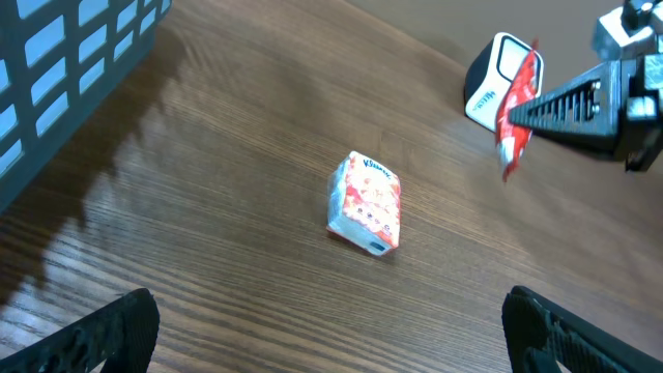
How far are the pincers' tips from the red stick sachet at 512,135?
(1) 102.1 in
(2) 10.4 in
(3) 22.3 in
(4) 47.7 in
(2)
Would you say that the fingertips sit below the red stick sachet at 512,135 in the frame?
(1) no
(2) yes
(2)
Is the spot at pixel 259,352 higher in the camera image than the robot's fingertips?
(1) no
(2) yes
(1)
